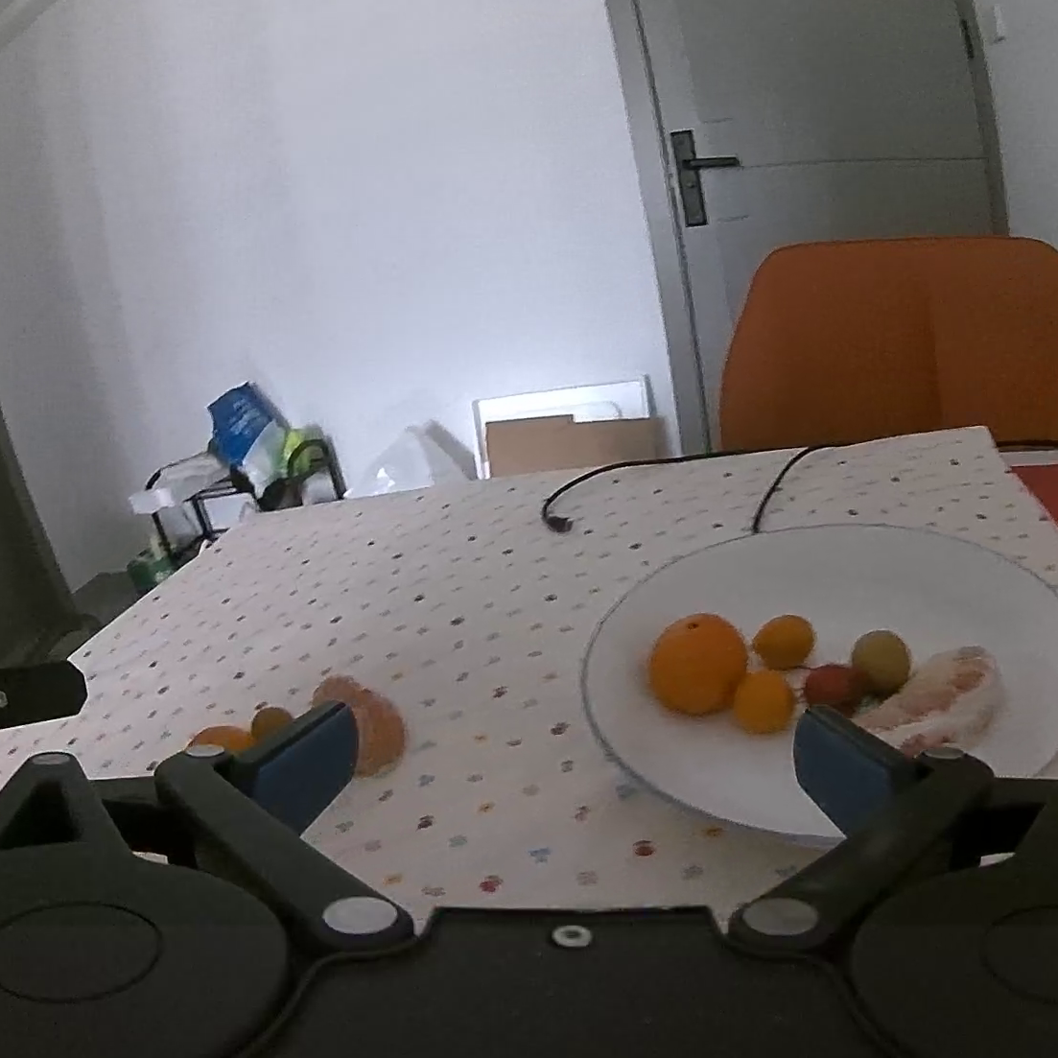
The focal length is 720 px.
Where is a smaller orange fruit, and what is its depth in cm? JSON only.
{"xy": [762, 703], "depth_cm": 26.0}
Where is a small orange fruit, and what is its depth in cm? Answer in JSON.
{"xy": [697, 660], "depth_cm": 27.4}
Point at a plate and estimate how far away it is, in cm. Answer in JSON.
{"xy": [943, 591], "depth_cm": 30.0}
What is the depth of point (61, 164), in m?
1.67
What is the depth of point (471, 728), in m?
0.31
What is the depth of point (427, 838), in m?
0.25
